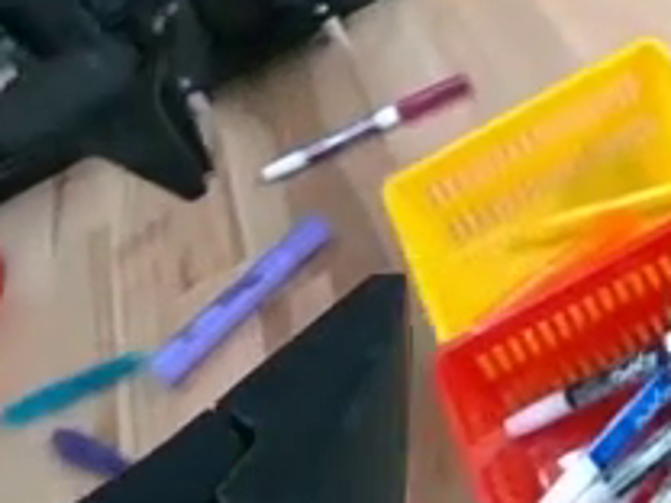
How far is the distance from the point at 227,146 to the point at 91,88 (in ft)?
0.910

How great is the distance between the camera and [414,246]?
476 millimetres

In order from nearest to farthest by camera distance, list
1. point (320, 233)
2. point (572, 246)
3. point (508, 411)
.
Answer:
1. point (508, 411)
2. point (572, 246)
3. point (320, 233)

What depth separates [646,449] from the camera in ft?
1.281

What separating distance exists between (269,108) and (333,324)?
616mm

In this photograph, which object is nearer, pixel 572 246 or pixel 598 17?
pixel 572 246

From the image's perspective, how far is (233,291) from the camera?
22.76 inches

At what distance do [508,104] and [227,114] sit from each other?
21.3 centimetres

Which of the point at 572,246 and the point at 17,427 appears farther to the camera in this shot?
the point at 17,427

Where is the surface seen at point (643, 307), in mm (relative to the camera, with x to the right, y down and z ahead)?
(129, 23, 428)

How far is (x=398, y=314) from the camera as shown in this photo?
0.096m

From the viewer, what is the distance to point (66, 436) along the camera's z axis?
58.1 cm

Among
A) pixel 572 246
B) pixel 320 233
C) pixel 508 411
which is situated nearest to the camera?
pixel 508 411

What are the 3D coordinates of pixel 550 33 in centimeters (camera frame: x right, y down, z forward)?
(13.0, -13.2, 61.3)

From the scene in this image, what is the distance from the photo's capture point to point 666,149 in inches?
19.66

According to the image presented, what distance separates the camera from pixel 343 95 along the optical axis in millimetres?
669

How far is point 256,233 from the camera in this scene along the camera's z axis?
624 mm

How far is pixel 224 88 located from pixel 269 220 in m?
0.156

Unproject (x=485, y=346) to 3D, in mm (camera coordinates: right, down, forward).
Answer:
(62, 38, 426)

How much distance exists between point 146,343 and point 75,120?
0.213m

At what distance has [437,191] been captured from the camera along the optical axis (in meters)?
0.510

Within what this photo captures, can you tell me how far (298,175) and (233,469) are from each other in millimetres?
572
